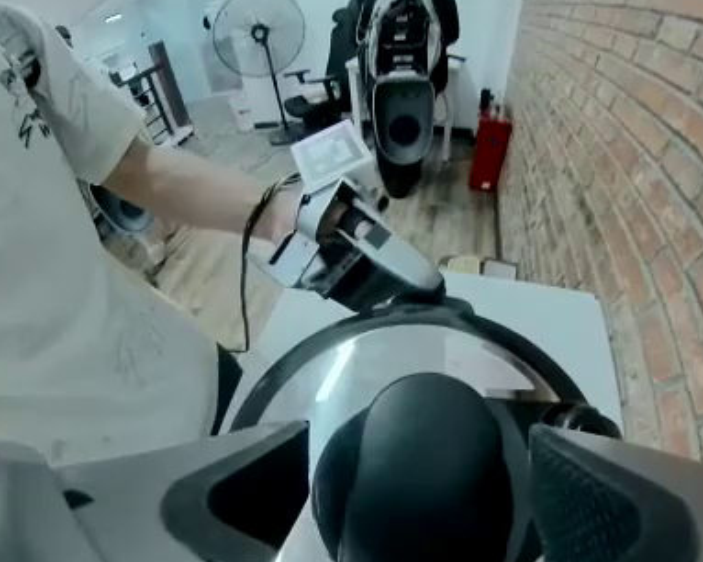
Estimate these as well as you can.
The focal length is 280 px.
How far off is pixel <296, 68> from whoever took this picture?
Answer: 234.7 centimeters
Please tell me the depth of pixel <659, 160> as seen from the camera.
Answer: 24.8 centimeters
Please tell me the depth of pixel <221, 114> as seen from the camera.
Answer: 329.5 centimeters
Is pixel <487, 44> further back in the scene than pixel <588, 322>?
Answer: Yes
